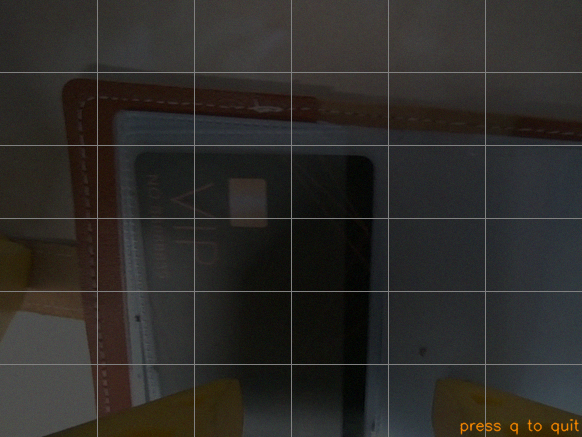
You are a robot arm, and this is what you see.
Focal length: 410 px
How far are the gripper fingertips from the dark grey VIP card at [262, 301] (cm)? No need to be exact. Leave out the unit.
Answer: 3
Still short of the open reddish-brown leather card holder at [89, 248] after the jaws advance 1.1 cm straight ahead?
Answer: Yep
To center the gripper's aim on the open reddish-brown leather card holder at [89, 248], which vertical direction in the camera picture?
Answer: up
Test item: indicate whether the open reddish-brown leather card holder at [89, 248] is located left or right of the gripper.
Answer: left
